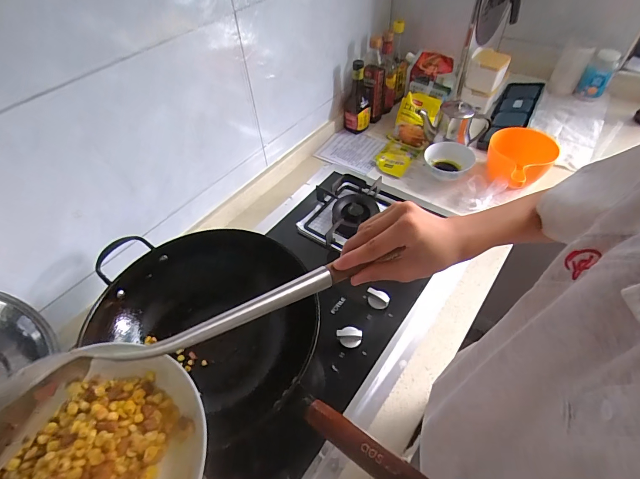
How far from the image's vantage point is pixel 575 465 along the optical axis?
232 millimetres

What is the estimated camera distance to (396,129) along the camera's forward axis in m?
1.008

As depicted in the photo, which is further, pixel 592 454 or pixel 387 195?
pixel 387 195

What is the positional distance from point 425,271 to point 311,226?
492 millimetres

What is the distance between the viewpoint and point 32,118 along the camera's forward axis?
1.526 ft

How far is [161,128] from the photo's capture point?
2.064 ft

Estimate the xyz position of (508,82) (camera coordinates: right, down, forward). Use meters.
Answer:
(0.638, -0.530, 1.170)

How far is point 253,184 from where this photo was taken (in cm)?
87.2

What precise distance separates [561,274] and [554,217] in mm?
73

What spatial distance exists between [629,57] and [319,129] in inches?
39.68

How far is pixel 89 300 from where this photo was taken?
0.641m

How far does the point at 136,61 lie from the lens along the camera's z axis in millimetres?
516

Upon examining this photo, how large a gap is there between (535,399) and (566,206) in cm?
18.8

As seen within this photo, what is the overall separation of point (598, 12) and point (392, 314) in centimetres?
126.2

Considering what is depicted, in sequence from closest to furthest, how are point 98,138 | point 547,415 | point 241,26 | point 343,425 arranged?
point 547,415, point 343,425, point 98,138, point 241,26

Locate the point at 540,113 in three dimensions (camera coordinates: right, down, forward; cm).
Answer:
(69.2, -39.6, 108.6)

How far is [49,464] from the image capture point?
264mm

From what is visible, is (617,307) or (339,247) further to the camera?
(339,247)

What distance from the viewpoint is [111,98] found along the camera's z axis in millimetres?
524

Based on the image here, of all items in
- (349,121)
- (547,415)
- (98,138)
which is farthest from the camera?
(349,121)

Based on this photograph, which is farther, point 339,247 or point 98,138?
point 339,247

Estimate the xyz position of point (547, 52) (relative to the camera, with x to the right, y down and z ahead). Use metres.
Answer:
(0.774, -0.639, 1.181)

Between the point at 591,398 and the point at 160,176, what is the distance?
0.695 metres
